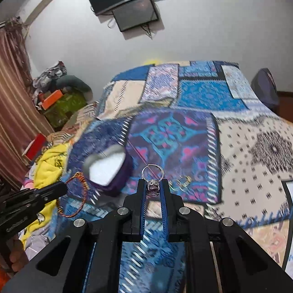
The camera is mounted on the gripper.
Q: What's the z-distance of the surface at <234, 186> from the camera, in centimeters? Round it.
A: 17cm.
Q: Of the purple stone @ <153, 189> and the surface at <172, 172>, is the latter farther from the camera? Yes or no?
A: Yes.
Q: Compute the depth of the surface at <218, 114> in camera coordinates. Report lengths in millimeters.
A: 332mm.
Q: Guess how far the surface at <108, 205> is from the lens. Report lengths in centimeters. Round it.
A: 22cm.
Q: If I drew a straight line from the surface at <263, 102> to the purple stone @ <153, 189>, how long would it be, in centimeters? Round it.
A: 135cm.
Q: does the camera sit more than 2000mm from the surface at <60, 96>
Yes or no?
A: No.
